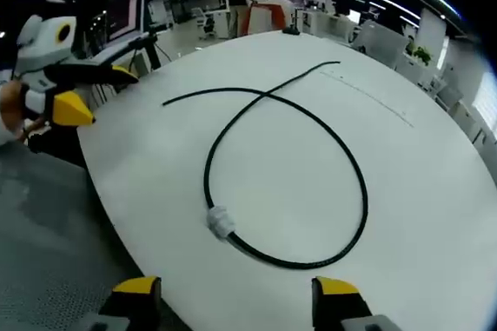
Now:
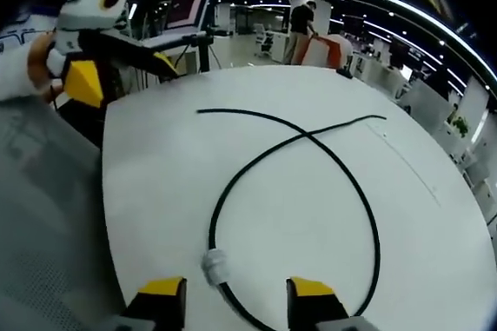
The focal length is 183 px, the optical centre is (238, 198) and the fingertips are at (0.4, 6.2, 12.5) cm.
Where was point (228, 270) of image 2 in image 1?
[231, 220]
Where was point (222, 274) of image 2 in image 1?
[228, 224]
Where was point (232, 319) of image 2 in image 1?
[247, 261]
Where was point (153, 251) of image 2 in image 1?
[162, 229]
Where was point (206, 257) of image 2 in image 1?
[209, 216]
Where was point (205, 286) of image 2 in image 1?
[214, 241]
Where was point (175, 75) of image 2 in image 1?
[134, 80]
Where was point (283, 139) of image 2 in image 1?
[246, 103]
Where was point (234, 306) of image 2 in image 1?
[246, 250]
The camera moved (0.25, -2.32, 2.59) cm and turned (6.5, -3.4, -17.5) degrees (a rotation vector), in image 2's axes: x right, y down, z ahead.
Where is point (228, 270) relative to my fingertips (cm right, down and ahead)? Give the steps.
Same point in image 1: (231, 220)
Lens distortion: too large to triangulate
Estimated depth ≈ 15.6 cm
Right of the camera ≈ -0.9 cm
Down from the camera ≈ 6.5 cm
Offset = (right, down, depth) - fingertips = (-0.9, 6.5, 15.6) - (0.4, 6.2, 12.5) = (-1.3, 0.3, 3.1) cm
Between the fingers? no
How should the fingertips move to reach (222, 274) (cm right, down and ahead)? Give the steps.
Same point in image 1: (228, 224)
Lens distortion: too large to triangulate
Estimated depth ≈ 15.2 cm
Right of the camera ≈ -1.4 cm
Down from the camera ≈ 6.7 cm
Offset = (right, down, depth) - fingertips = (-1.4, 6.7, 15.2) - (0.4, 6.2, 12.5) = (-1.8, 0.5, 2.7) cm
Between the fingers? no
